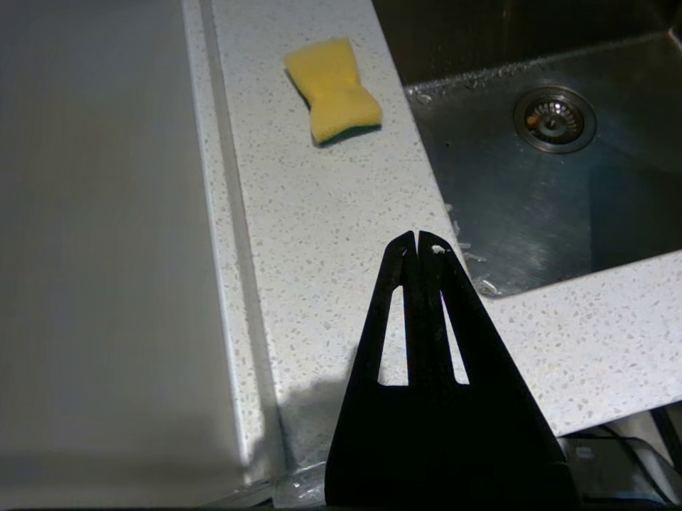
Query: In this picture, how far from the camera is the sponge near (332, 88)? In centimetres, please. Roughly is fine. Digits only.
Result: 39
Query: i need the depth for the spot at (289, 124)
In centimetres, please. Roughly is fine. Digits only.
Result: 40
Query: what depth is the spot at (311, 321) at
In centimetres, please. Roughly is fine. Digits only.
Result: 33
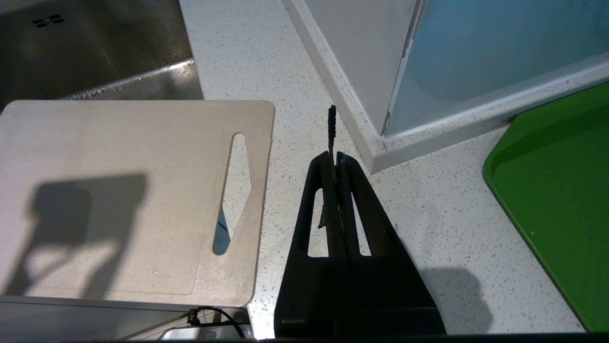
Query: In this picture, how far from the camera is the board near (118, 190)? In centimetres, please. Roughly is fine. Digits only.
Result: 39
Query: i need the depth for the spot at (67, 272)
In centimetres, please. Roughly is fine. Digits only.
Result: 34
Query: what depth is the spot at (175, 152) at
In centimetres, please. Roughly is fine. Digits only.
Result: 42
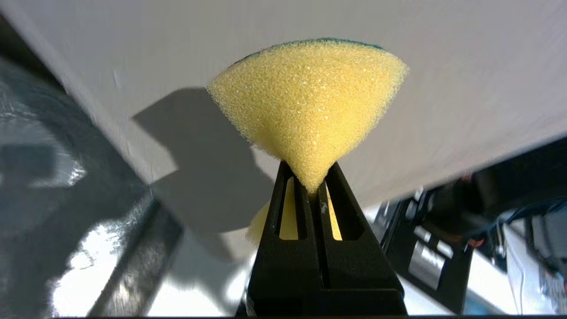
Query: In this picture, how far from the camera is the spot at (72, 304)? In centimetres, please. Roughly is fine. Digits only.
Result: 29
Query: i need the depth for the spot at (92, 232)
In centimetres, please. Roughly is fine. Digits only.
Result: 32
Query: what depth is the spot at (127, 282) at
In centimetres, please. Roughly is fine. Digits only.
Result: 31
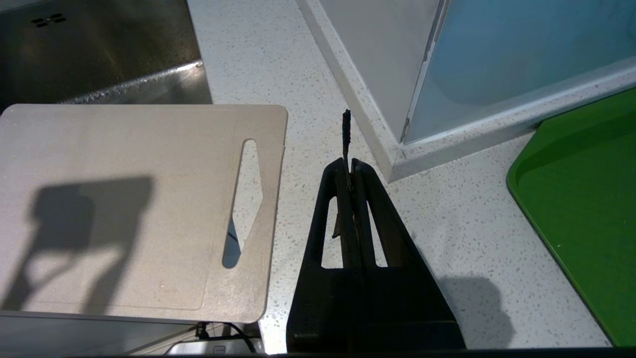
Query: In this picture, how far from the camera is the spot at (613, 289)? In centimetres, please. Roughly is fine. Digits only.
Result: 34
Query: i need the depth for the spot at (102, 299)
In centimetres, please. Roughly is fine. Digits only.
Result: 33
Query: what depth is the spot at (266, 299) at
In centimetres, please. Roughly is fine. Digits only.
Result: 34
